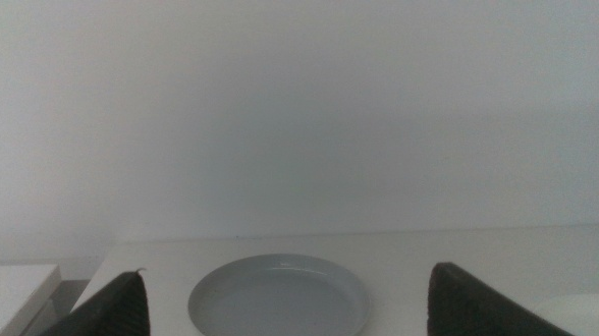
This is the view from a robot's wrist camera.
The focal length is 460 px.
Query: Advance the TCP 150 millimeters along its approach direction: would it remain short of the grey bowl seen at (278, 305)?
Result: Yes.
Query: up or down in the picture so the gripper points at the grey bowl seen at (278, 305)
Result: Down.
